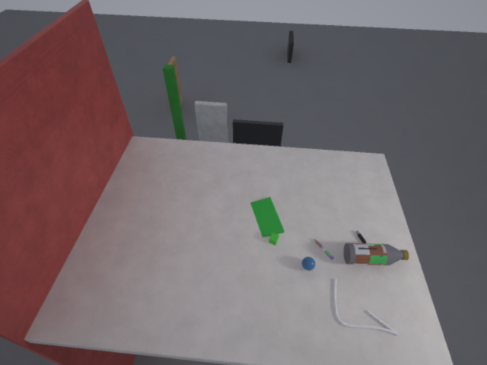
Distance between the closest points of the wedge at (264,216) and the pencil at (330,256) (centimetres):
9.1
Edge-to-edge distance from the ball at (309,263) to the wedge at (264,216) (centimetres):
11.1
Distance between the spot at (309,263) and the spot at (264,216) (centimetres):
22.3
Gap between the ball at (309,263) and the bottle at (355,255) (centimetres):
9.5
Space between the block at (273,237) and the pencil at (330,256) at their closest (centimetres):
10.7
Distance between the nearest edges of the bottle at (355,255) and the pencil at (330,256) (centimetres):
3.2
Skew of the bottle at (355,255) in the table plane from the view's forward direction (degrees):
89
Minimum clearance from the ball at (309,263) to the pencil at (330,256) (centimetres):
5.5
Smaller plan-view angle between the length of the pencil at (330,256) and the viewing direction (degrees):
35
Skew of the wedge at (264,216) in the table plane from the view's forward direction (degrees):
15
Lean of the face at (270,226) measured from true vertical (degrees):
81
